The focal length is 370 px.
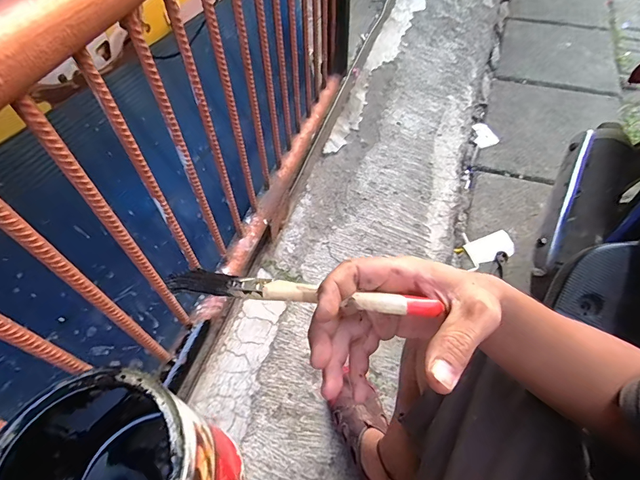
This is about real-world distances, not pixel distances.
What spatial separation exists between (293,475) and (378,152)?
830 millimetres

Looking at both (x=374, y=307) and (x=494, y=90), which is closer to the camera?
(x=374, y=307)

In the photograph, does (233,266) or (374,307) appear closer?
(374,307)

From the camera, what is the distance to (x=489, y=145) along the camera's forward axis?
1312 millimetres

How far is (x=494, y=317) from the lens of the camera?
0.709 ft

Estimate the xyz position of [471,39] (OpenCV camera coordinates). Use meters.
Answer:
(0.649, -0.856, 1.582)

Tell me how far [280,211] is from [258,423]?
414 millimetres

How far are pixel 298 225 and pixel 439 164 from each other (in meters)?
0.515

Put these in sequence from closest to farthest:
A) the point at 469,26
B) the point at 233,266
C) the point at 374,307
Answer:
the point at 374,307 → the point at 233,266 → the point at 469,26

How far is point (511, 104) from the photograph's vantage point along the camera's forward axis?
145.8cm

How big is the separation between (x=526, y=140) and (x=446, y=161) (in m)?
0.422

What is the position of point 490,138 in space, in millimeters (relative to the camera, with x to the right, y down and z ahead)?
(607, -362, 1321)

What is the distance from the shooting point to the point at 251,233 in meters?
0.677

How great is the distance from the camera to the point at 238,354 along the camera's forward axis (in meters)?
0.707

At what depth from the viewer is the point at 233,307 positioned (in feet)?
2.425

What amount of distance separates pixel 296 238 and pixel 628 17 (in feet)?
7.902

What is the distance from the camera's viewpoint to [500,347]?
304 millimetres

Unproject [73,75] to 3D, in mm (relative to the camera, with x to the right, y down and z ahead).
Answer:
(-468, -311, 701)

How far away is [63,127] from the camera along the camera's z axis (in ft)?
1.373

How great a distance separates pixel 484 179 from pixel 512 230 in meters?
0.208

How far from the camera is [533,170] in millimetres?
1237

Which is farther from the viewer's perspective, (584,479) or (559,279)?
(559,279)

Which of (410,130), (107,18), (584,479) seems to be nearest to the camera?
(107,18)
